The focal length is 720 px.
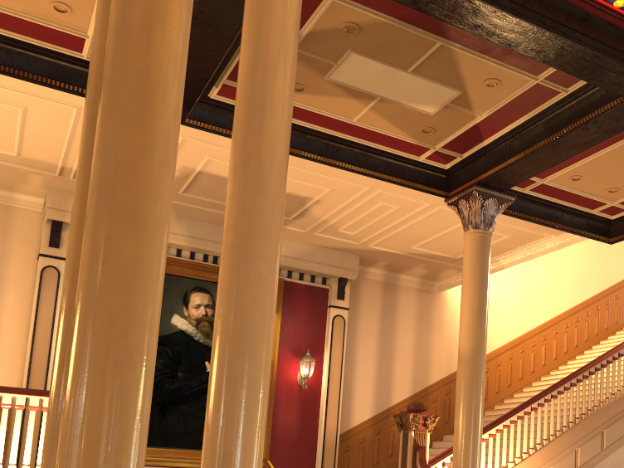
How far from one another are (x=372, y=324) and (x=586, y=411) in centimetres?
444

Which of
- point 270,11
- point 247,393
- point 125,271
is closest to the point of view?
point 125,271

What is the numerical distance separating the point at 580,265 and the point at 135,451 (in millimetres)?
15403

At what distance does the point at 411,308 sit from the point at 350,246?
2286 millimetres

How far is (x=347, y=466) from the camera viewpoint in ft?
42.6

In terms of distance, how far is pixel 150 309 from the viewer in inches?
125

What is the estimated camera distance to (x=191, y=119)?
8389 mm

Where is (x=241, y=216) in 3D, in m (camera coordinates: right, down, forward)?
(-0.41, -0.09, 4.38)

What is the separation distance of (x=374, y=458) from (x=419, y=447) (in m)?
4.14

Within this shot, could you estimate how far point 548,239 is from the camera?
39.1 ft

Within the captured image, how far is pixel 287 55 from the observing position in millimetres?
4757

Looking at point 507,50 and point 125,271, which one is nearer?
point 125,271

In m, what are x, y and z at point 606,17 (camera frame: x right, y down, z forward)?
(2.44, -1.78, 6.31)

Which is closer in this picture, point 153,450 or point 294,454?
point 153,450

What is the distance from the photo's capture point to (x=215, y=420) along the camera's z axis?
13.2 ft

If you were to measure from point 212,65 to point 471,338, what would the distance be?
424cm

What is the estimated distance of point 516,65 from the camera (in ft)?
23.7

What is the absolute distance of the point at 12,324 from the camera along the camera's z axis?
11514 millimetres

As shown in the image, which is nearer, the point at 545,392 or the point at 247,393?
the point at 247,393

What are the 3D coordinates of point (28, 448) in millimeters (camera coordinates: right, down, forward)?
(-2962, 2249, 7634)

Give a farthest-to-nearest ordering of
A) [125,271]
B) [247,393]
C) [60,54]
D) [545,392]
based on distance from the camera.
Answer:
[545,392]
[60,54]
[247,393]
[125,271]

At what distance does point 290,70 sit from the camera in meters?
4.76

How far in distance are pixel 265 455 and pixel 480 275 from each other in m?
5.44
